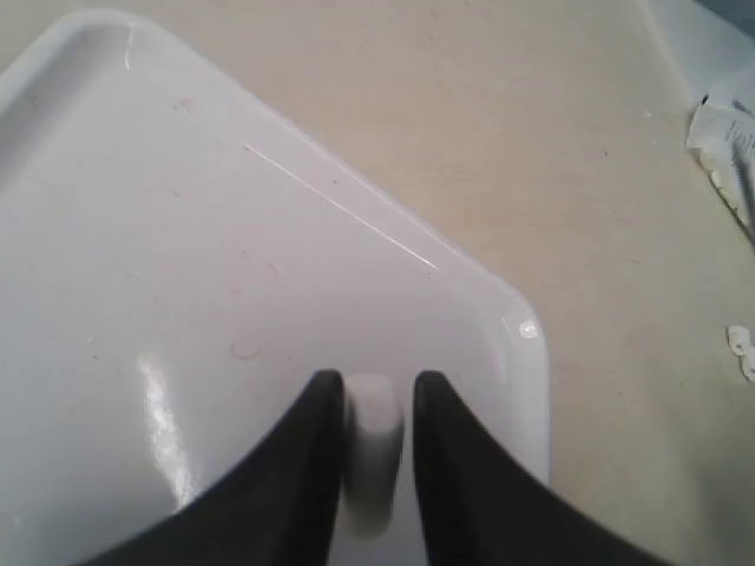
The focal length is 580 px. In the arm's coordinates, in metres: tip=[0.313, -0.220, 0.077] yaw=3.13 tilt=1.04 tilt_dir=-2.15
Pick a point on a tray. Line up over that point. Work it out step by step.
Tray: at (177, 235)
Going straight down, the gripper lands at: (197, 452)
Error right in the picture ≈ -0.015 m
Error up in the picture ≈ 0.068 m
Picture right, in the arm's axes = (cos(yaw), sin(yaw)) = (cos(3.13), sin(3.13)) = (-1.000, 0.012)
Picture up, in the arm's axes = (-sin(yaw), cos(yaw)) = (-0.012, -1.000)
Move = error right × picture right + error up × picture up = -0.015 × (-1.000, 0.012) + 0.068 × (-0.012, -1.000) = (0.014, -0.068) m
Goal = tip + move = (0.313, -0.220) + (0.014, -0.068) = (0.327, -0.288) m
Length of the move = √(0.014² + (-0.068)²) = 0.069 m
Lined up before moving (within 0.02 m)? 0.069 ≥ 0.02, so no
